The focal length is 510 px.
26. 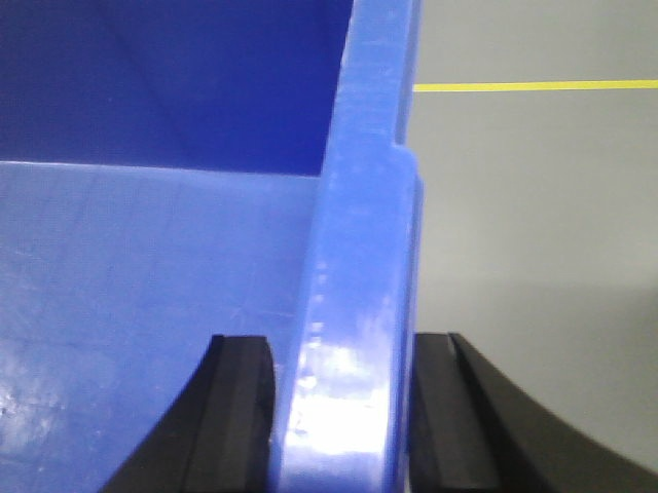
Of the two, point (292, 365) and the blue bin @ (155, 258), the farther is the blue bin @ (155, 258).
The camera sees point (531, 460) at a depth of 68 mm.
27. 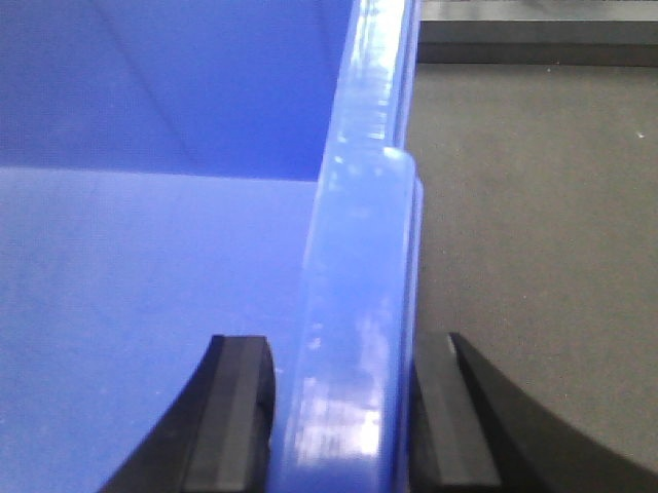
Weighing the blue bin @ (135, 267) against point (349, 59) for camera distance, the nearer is point (349, 59).
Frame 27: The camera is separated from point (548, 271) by 599 mm.
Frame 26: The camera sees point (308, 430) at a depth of 85 mm.
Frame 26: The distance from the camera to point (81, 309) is 298 mm.
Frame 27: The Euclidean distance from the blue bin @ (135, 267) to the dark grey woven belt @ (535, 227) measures 514 mm.
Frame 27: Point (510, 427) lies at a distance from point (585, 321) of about 541 mm.
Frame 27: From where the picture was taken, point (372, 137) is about 125 mm away.
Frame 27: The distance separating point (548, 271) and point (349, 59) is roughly 532 mm.
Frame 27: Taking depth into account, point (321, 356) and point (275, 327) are 186 mm apart.
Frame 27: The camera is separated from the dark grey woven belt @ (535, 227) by 650 mm.
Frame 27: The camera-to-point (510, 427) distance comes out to 74 mm.
